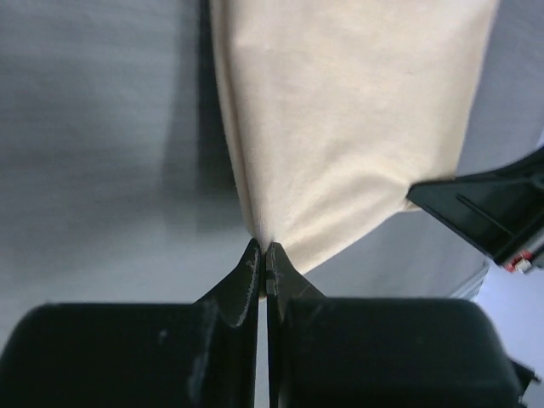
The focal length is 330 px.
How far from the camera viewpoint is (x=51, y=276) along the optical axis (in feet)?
0.436

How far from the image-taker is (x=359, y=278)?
32.0 centimetres

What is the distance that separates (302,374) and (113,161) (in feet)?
0.410

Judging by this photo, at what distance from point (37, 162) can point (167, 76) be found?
0.057 metres

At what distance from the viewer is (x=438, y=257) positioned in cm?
46.2

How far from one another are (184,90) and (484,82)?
0.336 metres

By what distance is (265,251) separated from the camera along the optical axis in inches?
5.26

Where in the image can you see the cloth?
[340,127]

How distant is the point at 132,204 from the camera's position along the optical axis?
144mm

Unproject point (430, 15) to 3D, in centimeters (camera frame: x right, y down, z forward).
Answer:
(9.9, -11.9, 20.6)

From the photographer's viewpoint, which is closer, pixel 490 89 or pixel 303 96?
pixel 303 96

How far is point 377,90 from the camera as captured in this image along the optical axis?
201mm

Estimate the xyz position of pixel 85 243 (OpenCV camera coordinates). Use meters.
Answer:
(-0.078, 0.016, 0.137)

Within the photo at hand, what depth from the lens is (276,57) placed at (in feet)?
0.473

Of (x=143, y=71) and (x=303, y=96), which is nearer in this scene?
(x=143, y=71)

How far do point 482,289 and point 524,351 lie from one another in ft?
0.465

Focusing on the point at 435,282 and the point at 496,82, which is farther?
the point at 435,282

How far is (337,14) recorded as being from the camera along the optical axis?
0.525ft
